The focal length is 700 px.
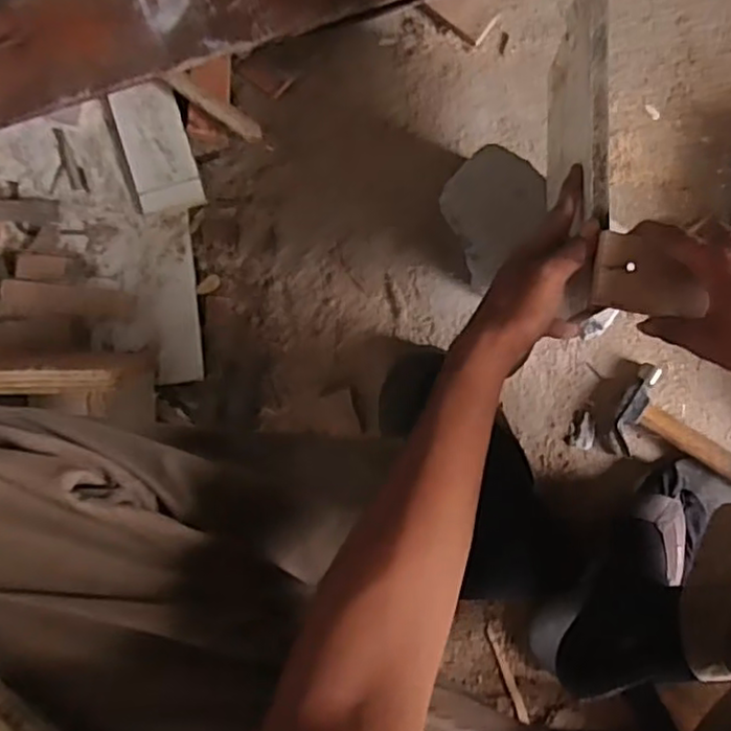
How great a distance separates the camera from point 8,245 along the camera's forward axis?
2.468ft

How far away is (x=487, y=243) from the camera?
654 mm

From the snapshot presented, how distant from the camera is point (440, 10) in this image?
72.1 cm

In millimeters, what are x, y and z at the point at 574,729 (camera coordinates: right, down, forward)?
(216, 370, 681)

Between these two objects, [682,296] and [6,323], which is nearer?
[682,296]

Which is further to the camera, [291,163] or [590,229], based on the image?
[291,163]

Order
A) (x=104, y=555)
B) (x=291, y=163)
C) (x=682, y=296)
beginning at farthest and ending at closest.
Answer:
(x=291, y=163), (x=682, y=296), (x=104, y=555)

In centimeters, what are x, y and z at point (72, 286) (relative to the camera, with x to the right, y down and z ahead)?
(-25.9, -7.4, 74.2)

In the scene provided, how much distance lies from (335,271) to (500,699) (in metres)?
0.459

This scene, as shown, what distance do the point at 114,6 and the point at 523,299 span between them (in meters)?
0.481

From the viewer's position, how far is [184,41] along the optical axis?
0.691 meters

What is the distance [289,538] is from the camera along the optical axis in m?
0.487

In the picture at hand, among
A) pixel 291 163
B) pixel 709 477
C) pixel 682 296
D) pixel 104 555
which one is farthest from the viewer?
pixel 291 163

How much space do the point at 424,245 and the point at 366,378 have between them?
0.480 ft

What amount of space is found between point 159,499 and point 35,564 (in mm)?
76

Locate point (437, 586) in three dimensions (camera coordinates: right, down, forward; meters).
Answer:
(0.043, 0.121, 0.385)

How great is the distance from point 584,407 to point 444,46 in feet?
1.305

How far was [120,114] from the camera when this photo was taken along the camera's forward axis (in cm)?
73.8

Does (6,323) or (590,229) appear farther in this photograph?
(6,323)

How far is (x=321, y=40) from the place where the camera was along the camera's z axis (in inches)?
29.25

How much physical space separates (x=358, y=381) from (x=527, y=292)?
0.284 m

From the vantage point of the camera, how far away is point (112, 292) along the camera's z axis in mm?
740

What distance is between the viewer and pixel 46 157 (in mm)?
752
